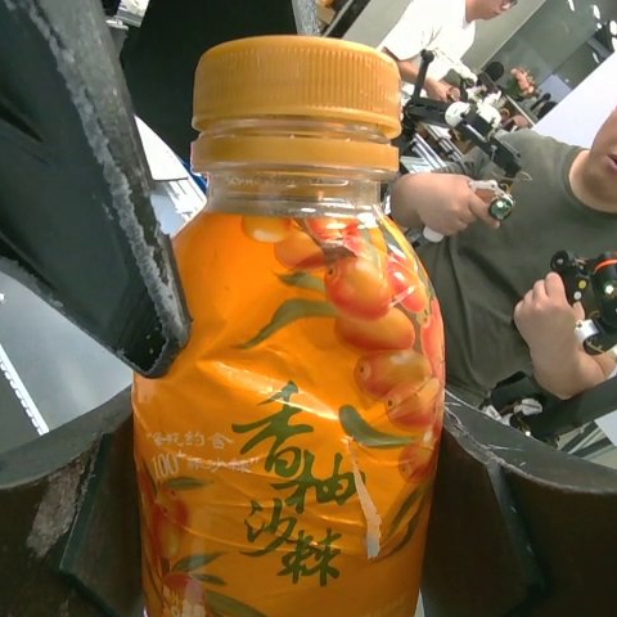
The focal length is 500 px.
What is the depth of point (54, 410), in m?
0.51
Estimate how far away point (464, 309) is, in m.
0.94
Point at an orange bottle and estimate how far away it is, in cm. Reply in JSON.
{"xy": [287, 437], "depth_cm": 8.5}
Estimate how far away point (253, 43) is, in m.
0.09
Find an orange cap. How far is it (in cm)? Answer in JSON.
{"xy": [257, 77], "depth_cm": 8.6}
